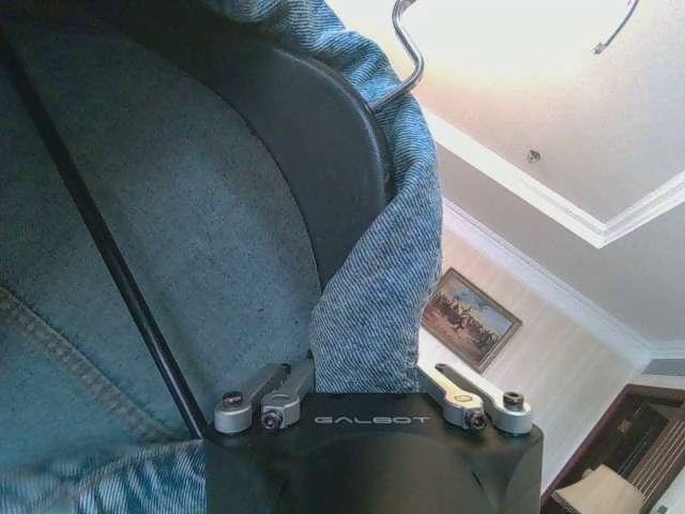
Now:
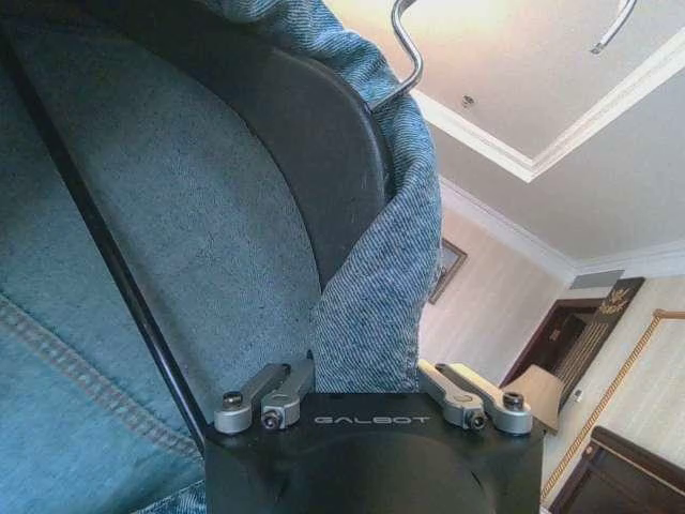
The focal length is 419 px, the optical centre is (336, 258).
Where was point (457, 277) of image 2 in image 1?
[509, 346]
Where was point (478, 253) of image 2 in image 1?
[535, 321]
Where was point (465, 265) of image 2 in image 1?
[518, 333]
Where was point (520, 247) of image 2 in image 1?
[584, 320]
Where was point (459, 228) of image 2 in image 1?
[515, 293]
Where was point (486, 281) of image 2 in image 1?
[543, 354]
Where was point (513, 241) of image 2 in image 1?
[576, 312]
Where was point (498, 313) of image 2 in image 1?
[555, 392]
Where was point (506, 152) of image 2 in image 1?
[574, 213]
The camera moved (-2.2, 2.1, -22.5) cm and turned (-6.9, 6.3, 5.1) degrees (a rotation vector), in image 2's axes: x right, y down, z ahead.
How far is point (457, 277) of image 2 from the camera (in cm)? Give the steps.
In image 1: (509, 346)
Lens distortion: small
Corrected for the turn = (509, 346) rotated by (6.9, -6.3, -5.1) degrees = (460, 279)
Disparity in x = 460 − 457 = 3 px, too small to triangulate
Estimated depth ≈ 419.1 cm
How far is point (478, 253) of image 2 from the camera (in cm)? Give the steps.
In image 1: (535, 321)
Lens distortion: small
Corrected for the turn = (535, 321) rotated by (6.9, -6.3, -5.1) degrees = (482, 253)
Disparity in x = 482 − 478 = 4 px, too small to triangulate
Estimated depth ≈ 420.3 cm
